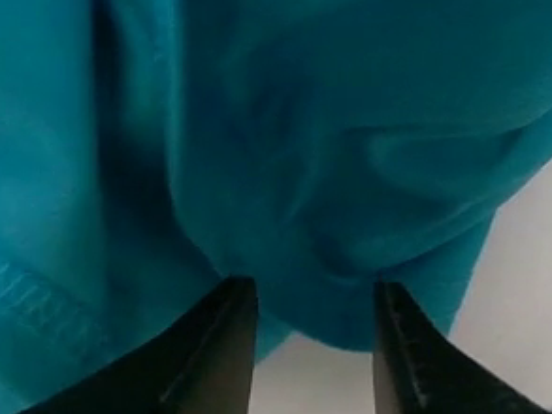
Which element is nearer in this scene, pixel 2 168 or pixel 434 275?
pixel 2 168

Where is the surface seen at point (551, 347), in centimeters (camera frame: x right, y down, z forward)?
(7.2, 3.7, 18.8)

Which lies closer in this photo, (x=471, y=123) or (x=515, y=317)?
(x=471, y=123)

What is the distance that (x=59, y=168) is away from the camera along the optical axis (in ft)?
0.383

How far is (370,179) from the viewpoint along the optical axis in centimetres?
13.5

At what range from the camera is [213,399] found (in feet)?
0.334

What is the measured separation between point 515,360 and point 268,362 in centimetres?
6.5

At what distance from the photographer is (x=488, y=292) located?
0.177 meters

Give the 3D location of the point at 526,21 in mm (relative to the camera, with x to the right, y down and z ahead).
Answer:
(37, -28, 107)

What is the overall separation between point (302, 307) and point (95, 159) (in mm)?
55

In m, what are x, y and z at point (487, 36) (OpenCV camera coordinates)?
(0.032, -0.026, 0.111)

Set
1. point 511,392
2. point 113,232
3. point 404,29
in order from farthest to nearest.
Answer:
point 113,232 → point 404,29 → point 511,392

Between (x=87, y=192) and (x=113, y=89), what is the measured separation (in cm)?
1.8

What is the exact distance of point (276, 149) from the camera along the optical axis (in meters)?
0.135

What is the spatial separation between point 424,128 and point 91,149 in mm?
55

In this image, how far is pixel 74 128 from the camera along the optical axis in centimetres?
11.5

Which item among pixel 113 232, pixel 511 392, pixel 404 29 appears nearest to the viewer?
pixel 511 392

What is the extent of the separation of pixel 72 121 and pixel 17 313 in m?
0.033

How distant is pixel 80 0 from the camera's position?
11.1 centimetres

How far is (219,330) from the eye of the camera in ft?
0.371

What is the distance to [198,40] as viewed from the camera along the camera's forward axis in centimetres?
12.2

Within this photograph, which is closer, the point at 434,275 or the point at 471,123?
the point at 471,123
